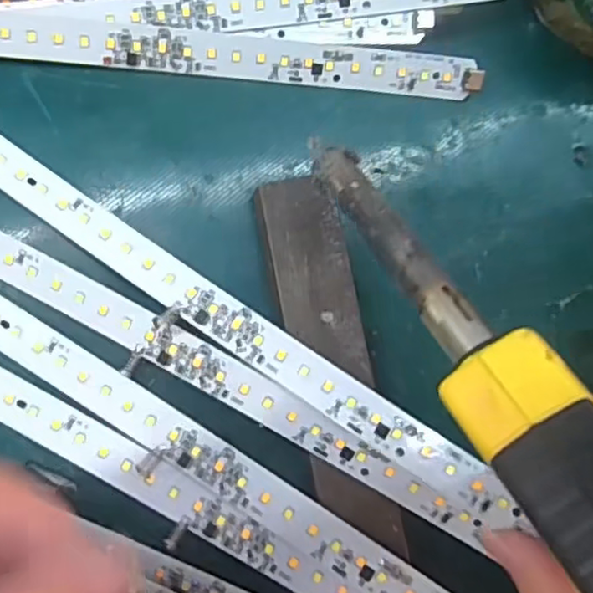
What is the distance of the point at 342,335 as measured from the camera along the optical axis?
24.8 cm

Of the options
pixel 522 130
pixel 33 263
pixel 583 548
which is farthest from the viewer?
pixel 522 130

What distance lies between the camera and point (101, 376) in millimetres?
235

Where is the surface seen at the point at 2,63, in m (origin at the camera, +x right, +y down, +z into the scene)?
(-0.117, -0.093, 0.245)

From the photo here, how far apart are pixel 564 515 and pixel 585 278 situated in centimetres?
17.1

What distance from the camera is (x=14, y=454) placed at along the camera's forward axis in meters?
0.232

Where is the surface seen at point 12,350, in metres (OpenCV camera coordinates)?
(-0.106, 0.020, 0.232)

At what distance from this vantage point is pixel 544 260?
0.930 ft

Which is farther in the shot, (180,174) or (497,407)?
(180,174)

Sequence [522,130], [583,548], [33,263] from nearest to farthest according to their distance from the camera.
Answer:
[583,548]
[33,263]
[522,130]

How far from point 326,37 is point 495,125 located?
0.274 ft

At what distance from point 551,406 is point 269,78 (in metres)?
0.176

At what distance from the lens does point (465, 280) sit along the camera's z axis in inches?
10.87

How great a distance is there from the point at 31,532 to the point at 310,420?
0.118 m

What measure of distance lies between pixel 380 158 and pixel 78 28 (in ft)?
0.435

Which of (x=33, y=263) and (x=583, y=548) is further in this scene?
(x=33, y=263)

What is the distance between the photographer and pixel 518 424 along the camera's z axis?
150mm

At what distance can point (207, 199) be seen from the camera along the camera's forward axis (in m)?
0.254

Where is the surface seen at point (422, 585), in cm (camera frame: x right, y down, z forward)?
(4.4, 10.1, 23.4)

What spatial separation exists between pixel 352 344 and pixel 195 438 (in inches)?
2.71

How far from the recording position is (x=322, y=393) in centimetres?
23.3

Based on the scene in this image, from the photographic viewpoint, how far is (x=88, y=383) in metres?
0.235
